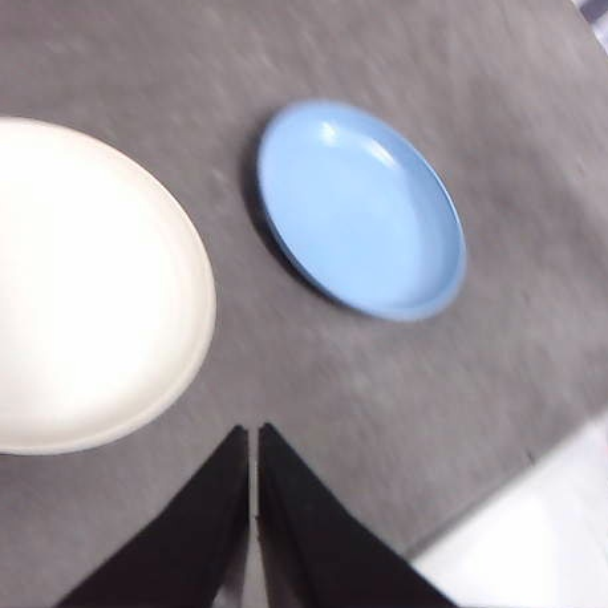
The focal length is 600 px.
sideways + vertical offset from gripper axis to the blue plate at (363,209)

0.092 m to the right, 0.038 m down

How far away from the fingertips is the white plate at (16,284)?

0.263 m

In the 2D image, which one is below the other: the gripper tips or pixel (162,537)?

pixel (162,537)

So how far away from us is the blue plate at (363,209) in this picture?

0.517 m

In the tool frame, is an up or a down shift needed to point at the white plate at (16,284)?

down

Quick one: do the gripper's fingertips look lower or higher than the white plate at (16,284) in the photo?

lower

